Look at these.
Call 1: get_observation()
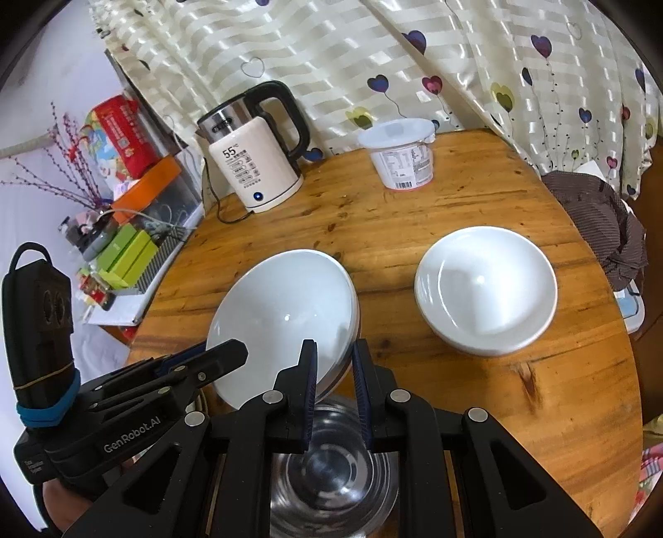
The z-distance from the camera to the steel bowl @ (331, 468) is 16.7 centimetres.
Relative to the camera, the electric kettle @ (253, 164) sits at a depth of 42.7 centimetres.
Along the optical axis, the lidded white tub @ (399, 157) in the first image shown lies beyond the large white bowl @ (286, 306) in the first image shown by 12.2 centimetres.
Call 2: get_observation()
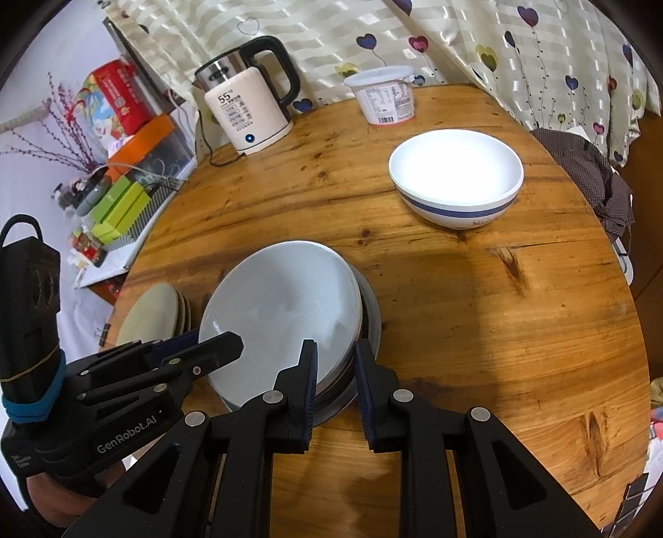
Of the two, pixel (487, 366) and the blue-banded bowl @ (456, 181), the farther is the blue-banded bowl @ (456, 181).
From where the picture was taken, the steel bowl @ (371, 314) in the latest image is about 14.9 centimetres away.
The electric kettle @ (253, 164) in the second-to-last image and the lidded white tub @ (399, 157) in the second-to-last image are 27.1 centimetres apart.
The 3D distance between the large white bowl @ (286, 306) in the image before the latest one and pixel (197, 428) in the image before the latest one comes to 13.2 centimetres.
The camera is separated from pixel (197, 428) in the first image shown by 6.0 centimetres.
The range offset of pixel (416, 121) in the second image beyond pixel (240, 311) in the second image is 15.8 centimetres.
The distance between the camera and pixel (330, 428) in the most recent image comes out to 15.5 centimetres.
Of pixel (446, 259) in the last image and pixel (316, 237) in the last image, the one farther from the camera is pixel (316, 237) in the last image.
